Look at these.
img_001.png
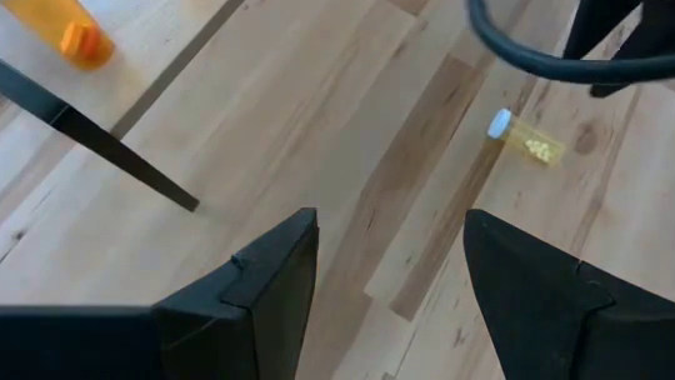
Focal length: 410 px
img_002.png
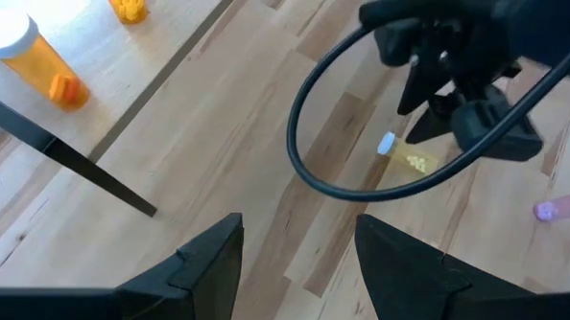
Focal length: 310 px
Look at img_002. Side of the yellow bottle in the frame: left.
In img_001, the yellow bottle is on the right.
